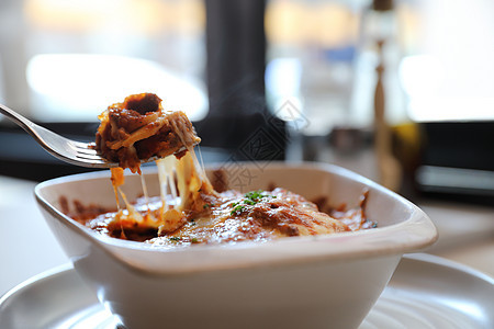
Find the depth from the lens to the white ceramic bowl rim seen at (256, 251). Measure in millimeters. roughly 295 millimeters
